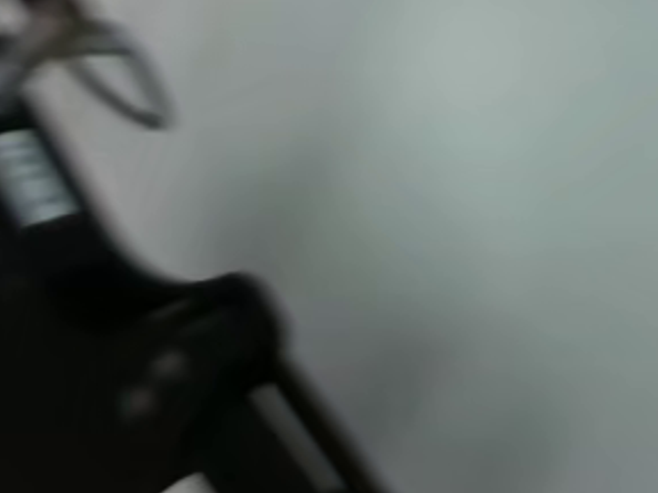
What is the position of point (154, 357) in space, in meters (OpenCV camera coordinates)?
(-0.026, 0.016, 0.207)

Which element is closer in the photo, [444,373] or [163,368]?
[163,368]

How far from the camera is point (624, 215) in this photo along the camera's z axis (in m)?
0.29

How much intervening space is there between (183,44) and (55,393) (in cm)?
16.6

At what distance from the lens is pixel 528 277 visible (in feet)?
0.98

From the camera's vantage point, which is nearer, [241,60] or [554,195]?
[554,195]

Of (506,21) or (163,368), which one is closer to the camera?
(163,368)

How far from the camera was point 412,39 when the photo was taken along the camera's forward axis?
328 millimetres

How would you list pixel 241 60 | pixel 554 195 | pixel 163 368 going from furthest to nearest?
pixel 241 60 → pixel 554 195 → pixel 163 368

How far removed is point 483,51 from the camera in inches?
12.53

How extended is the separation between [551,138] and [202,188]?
3.57 inches

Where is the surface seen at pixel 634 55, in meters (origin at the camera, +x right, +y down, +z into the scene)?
(0.067, -0.042, 0.301)

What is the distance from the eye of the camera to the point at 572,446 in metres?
0.29

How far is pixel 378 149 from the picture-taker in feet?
1.06

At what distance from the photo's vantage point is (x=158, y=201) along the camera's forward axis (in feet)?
1.15

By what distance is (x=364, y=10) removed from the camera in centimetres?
33.6

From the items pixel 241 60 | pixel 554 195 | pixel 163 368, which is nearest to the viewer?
pixel 163 368

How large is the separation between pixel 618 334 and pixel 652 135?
4.4cm

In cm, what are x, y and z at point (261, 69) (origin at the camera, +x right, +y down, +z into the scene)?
(-1.7, -4.4, 34.6)

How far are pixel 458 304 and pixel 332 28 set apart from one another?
79 millimetres

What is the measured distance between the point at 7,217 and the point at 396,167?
127 mm

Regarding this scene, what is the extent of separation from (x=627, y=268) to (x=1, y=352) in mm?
136

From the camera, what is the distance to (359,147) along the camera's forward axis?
32.7cm
